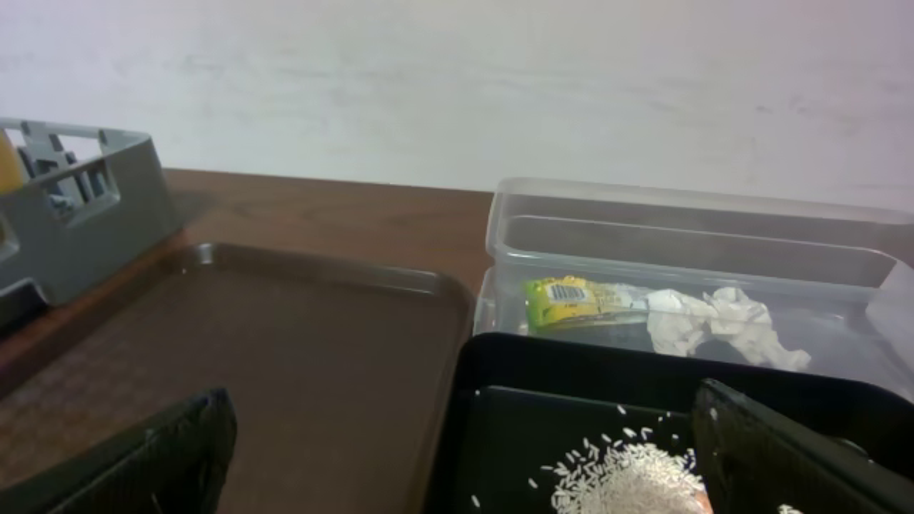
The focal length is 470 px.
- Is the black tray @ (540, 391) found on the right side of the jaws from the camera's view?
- yes
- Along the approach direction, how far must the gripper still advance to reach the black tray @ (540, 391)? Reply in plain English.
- 7.0 inches in the pointing direction.
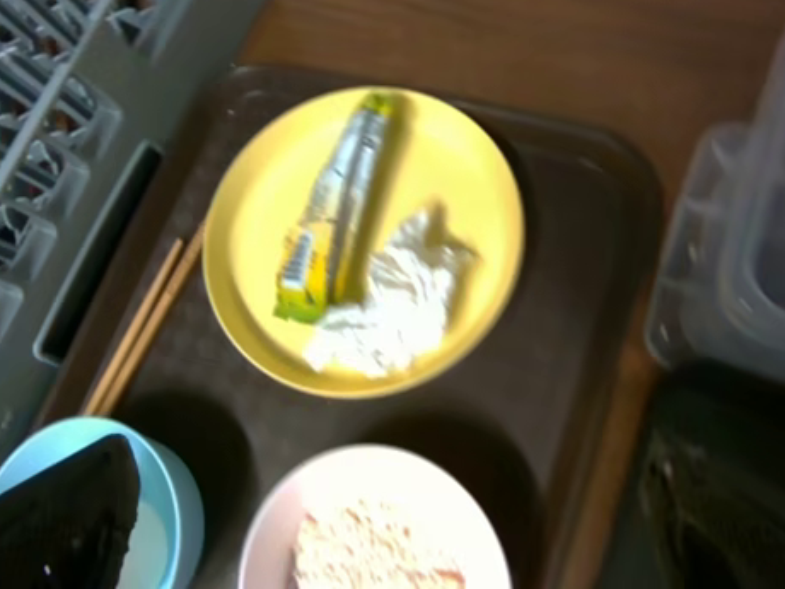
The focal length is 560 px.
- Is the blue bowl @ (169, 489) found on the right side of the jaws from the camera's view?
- no
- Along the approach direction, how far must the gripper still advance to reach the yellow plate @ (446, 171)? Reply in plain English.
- 9.9 inches in the pointing direction.
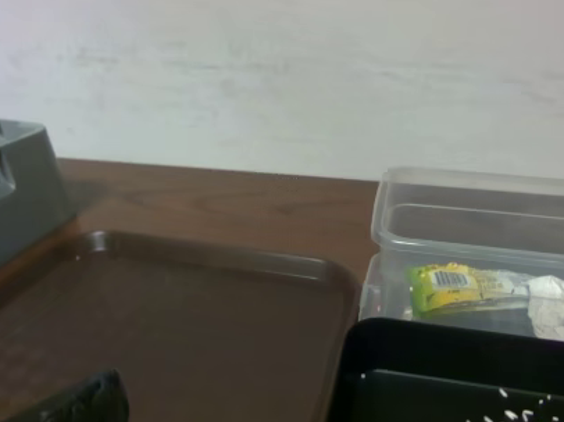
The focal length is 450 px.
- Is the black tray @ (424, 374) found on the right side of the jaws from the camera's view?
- yes
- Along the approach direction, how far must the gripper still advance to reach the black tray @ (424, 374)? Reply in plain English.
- 7.1 inches in the pointing direction.
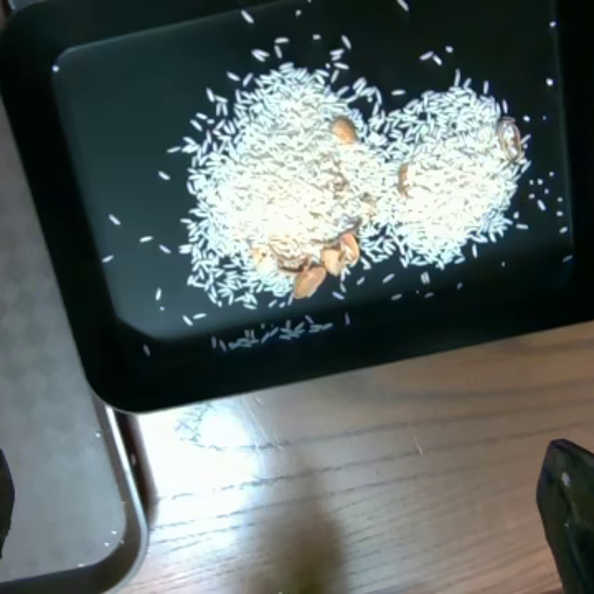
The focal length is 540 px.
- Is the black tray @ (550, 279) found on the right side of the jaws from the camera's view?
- yes
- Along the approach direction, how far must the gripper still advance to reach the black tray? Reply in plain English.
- 7.8 inches in the pointing direction.
